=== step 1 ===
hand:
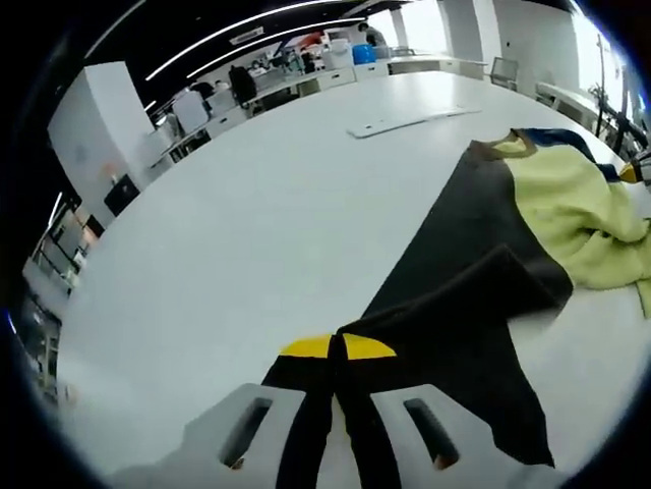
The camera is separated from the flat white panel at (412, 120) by 30.6 centimetres.
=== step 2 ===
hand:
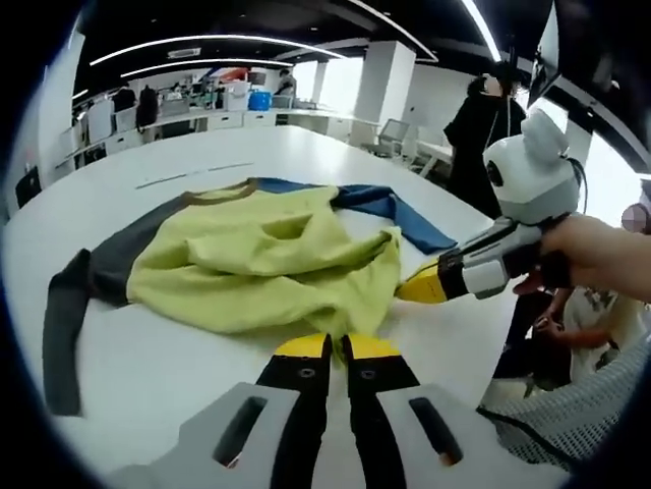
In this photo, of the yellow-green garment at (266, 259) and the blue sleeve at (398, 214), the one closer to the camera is the yellow-green garment.
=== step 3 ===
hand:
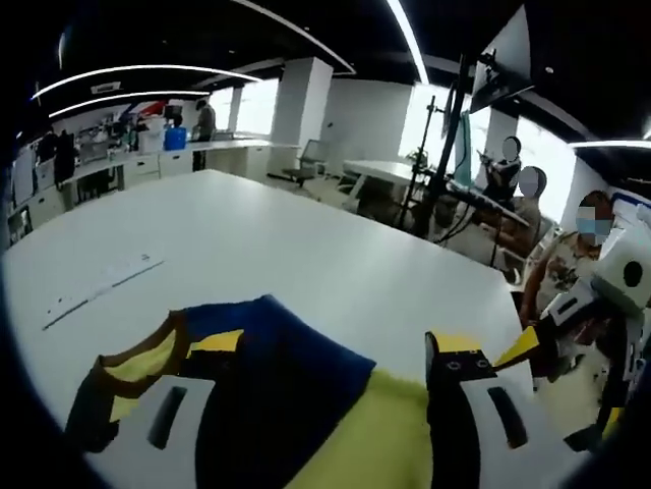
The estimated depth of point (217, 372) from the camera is 6.2 centimetres.
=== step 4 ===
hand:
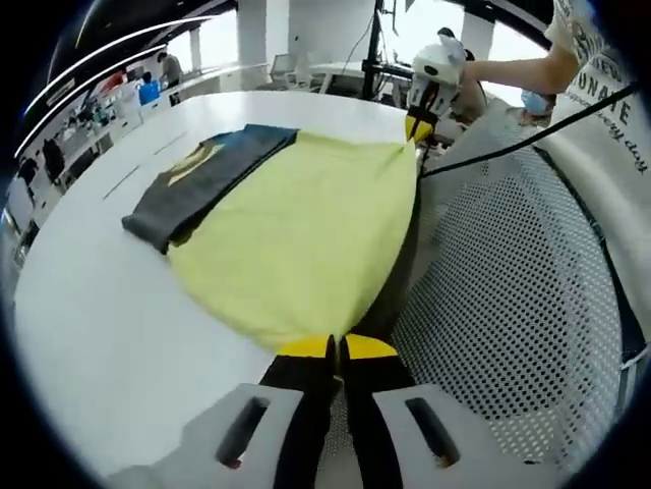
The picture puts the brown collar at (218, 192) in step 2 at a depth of 30.5 centimetres.
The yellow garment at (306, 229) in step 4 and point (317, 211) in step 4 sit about 3.3 centimetres from each other.
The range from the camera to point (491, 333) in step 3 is 24.3 centimetres.
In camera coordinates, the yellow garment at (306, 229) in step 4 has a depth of 23.2 centimetres.
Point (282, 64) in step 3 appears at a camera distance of 376.2 centimetres.
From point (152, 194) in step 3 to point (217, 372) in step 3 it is 72.0 centimetres.
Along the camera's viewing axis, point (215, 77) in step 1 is 417.1 centimetres out.
